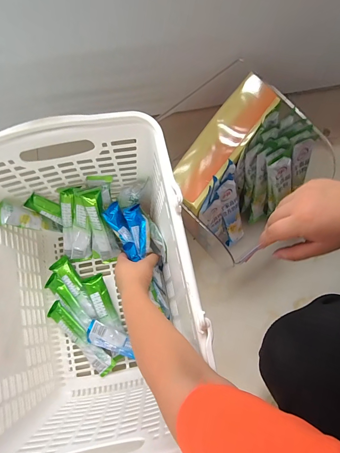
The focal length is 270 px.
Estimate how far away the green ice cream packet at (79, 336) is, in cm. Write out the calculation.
Opposite edges: (49, 308), (110, 371)
Actual size ≈ 16.6 cm
Apparent size = √((110 - 49)² + (371 - 308)²) = 88 px
Distance from the camera = focal length · actual size / apparent size = 270 · 16.6 / 88 = 50.9 cm
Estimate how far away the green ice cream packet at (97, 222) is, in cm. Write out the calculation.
Opposite edges: (86, 189), (111, 262)
Actual size ≈ 14.6 cm
Apparent size = √((111 - 86)² + (262 - 189)²) = 77 px
Distance from the camera = focal length · actual size / apparent size = 270 · 14.6 / 77 = 51.2 cm
